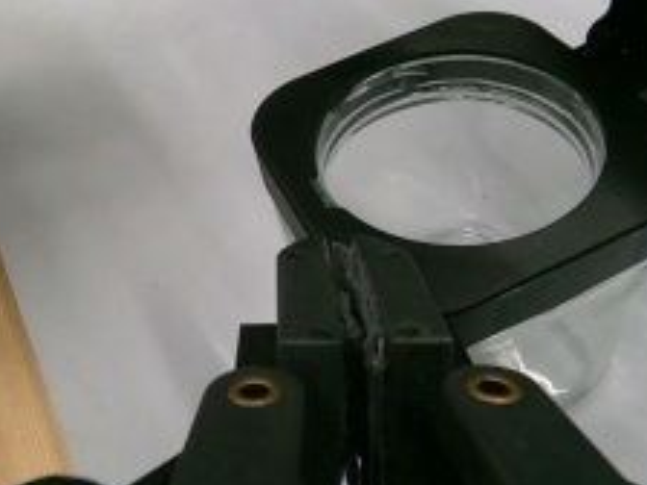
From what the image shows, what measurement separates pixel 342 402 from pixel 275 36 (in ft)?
0.826

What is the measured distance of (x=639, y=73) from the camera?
0.136m

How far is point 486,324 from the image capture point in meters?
0.111

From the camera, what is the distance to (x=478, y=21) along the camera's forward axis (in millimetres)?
150

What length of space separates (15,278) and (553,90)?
188 mm

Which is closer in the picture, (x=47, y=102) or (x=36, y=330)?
(x=36, y=330)

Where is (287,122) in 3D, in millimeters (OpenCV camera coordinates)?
(-8, -26, 135)

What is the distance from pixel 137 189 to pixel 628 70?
0.177 meters

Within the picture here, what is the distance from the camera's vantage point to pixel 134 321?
0.678 ft

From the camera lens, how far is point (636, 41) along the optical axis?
13.8 centimetres

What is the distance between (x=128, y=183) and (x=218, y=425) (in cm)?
20.1

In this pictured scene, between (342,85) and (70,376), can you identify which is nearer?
(342,85)

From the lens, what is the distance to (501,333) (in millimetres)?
109

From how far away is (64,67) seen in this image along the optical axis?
11.83 inches

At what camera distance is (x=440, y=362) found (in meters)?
0.074

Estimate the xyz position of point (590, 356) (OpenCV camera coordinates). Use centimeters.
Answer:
(7.5, 3.2, 18.2)

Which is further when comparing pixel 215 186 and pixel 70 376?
pixel 215 186

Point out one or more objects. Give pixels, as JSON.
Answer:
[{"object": "square black collar", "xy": [480, 238]}]
